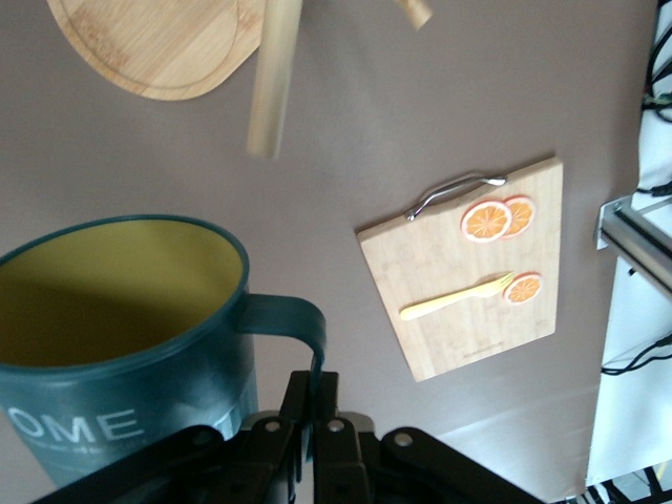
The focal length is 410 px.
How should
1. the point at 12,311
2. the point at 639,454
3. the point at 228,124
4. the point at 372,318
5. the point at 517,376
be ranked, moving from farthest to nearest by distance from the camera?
the point at 639,454, the point at 517,376, the point at 372,318, the point at 228,124, the point at 12,311

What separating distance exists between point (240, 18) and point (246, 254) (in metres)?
0.23

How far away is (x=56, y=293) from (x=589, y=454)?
1344 mm

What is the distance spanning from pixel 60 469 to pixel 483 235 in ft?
1.45

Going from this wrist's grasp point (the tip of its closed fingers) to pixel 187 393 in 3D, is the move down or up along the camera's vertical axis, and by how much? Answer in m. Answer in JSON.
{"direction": "up", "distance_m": 0.021}

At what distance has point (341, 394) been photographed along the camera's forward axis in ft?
2.22

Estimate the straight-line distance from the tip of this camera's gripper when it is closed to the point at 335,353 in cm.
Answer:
44.6

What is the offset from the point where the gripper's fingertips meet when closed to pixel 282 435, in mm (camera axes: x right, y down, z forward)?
(-6, -11, -48)

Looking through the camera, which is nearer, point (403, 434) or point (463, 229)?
point (403, 434)

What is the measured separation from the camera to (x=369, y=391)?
68.6 centimetres

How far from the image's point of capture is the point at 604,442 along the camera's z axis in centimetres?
106.7

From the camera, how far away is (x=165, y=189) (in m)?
0.39

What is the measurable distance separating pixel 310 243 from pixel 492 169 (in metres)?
0.22

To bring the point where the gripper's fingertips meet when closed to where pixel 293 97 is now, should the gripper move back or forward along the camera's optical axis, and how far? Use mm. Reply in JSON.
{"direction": "forward", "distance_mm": 194}

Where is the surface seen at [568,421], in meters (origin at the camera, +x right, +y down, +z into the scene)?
(0.530, 0.382, 0.933)

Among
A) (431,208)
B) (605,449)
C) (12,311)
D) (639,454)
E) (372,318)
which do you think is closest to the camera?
(12,311)

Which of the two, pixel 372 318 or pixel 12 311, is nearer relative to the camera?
pixel 12 311

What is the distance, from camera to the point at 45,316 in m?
0.15

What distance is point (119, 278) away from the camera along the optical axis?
0.17 meters

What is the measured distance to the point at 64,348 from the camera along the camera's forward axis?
0.525ft

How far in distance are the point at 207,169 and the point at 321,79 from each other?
0.444 ft

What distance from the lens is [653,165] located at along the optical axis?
0.49 m

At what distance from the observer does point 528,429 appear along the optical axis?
0.92m

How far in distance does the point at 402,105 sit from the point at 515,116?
12.2 cm

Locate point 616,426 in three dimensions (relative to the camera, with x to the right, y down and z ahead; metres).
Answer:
(0.695, 0.427, 1.011)

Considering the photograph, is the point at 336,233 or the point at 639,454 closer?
the point at 336,233

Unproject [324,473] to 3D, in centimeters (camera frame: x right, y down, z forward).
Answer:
(-0.3, 4.9, 9.3)
